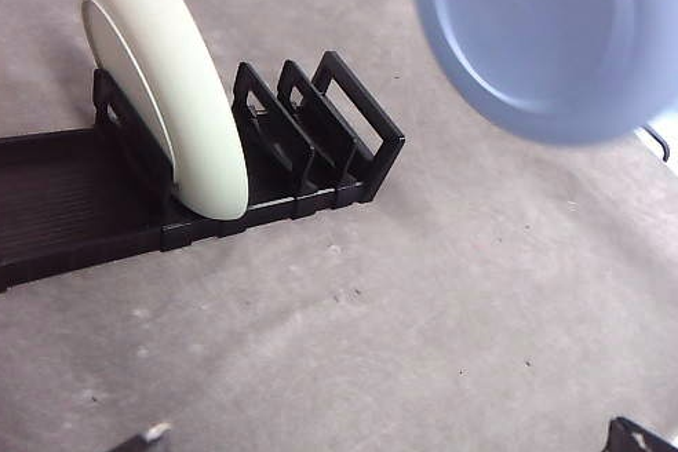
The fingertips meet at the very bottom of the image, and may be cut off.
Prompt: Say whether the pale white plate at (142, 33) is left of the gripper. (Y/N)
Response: Y

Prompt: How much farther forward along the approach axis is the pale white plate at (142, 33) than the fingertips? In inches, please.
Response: 10.1 in

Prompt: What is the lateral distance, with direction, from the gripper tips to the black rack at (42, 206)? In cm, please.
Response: 24.2 cm to the left

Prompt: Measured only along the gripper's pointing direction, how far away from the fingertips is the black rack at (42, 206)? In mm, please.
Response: 322 mm

